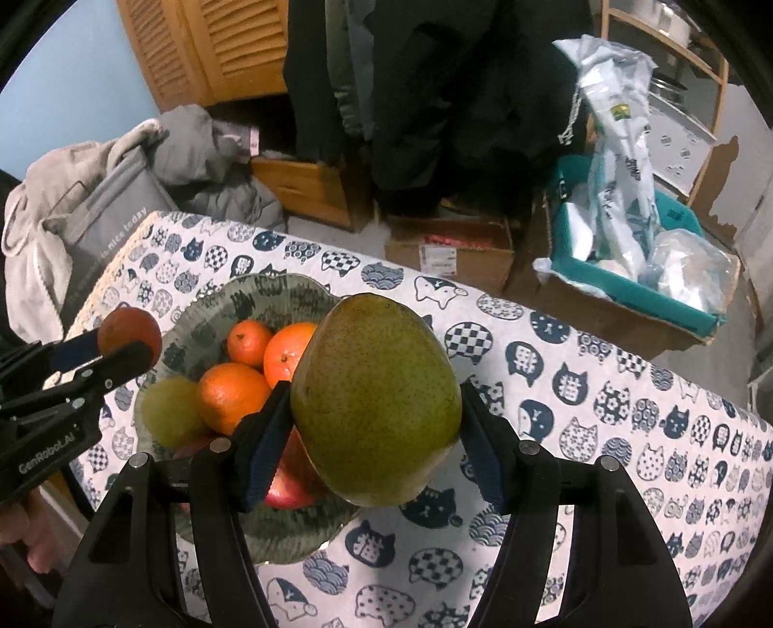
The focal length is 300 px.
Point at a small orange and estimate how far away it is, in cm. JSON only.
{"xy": [283, 354], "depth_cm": 20.9}
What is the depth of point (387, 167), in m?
0.417
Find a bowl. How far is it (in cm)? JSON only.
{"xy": [280, 537], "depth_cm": 18.4}
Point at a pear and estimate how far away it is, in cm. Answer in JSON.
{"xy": [374, 389], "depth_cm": 8.1}
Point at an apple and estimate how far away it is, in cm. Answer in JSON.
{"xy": [296, 487], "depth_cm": 15.9}
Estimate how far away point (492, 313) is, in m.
0.239
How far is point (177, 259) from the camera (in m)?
0.352
